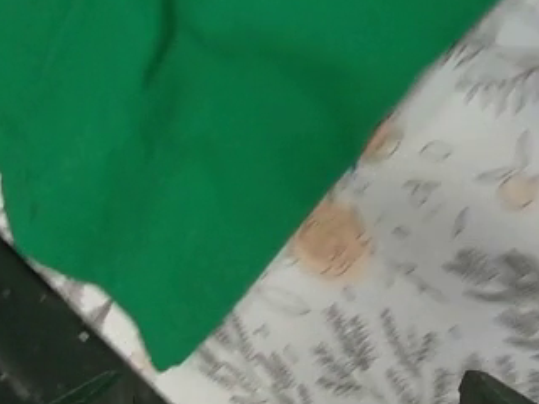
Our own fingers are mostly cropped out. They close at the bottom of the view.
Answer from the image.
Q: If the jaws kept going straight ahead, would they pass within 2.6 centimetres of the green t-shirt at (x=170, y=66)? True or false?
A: false
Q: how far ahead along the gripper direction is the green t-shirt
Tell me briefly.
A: Around 11.2 centimetres forward.
